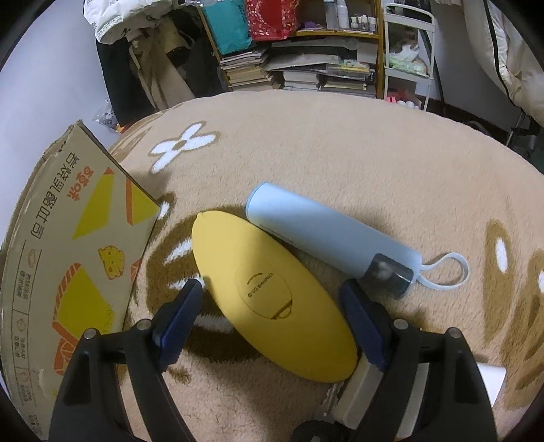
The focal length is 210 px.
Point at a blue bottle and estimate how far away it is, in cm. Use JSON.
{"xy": [326, 238], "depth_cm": 10.8}
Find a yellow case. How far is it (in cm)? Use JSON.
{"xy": [272, 289], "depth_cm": 11.3}
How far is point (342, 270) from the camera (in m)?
0.108
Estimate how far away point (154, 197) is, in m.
0.182
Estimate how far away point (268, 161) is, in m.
0.174
